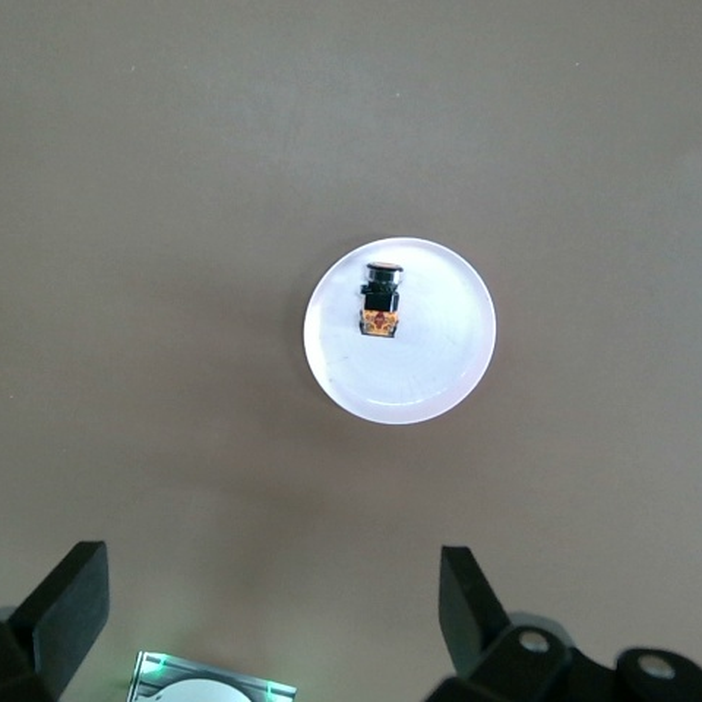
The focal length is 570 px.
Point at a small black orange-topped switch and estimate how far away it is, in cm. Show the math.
Position in the image: (379, 307)
Endpoints: (377, 334), (383, 262)
Size in pixels = √((383 − 377)² + (334 − 262)²) = 72 px
Real size ≈ 6.8 cm
Depth = focal length × real size ÷ size in pixels = 570 × 6.8 ÷ 72 = 53.8 cm
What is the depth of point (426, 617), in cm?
65.5
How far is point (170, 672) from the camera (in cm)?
68.3
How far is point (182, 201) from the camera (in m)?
0.54
